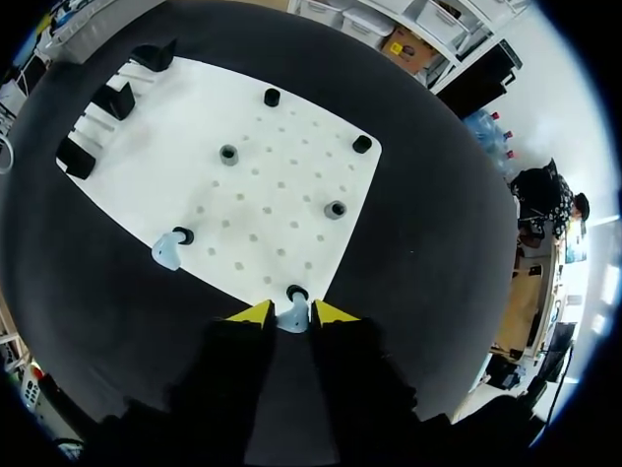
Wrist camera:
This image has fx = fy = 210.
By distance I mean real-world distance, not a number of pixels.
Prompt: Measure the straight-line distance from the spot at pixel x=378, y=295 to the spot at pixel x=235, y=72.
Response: About 228 millimeters apart.

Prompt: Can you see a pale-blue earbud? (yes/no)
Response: yes

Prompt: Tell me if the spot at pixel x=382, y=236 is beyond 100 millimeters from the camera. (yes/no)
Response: yes

